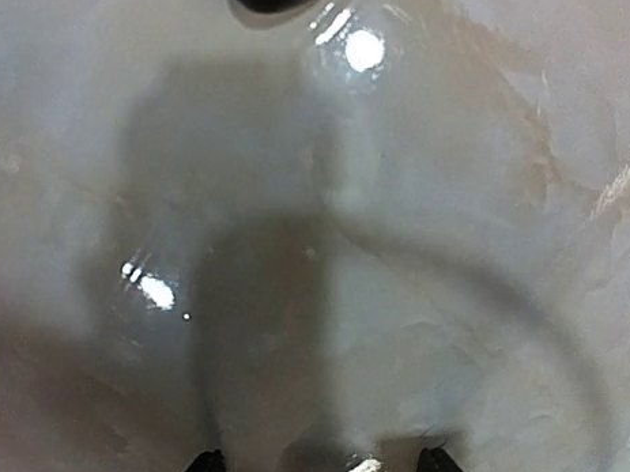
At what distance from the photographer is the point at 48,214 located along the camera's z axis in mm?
79

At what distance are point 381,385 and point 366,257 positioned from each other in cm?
2.8

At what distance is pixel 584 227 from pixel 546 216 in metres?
0.010

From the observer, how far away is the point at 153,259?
0.269ft

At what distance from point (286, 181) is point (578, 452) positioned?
10.1 centimetres

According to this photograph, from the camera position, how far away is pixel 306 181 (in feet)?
0.261

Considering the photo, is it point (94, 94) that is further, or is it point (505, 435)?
point (505, 435)

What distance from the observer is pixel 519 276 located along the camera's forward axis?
0.086 meters

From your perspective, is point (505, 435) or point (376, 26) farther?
point (505, 435)

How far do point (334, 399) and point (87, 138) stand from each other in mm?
69

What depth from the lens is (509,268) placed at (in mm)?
85

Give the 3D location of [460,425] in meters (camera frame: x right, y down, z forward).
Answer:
(0.032, 0.042, 0.094)

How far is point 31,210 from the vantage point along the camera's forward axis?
0.258 feet

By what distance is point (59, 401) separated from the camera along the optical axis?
0.089 meters

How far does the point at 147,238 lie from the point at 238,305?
0.068 feet

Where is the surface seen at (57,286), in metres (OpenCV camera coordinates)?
(-0.051, 0.010, 0.083)

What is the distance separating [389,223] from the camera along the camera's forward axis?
82 millimetres

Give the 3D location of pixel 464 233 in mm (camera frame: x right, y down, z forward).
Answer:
(28, 0, 83)

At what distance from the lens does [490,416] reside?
9.4 centimetres

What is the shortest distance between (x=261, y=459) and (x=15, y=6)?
0.107m
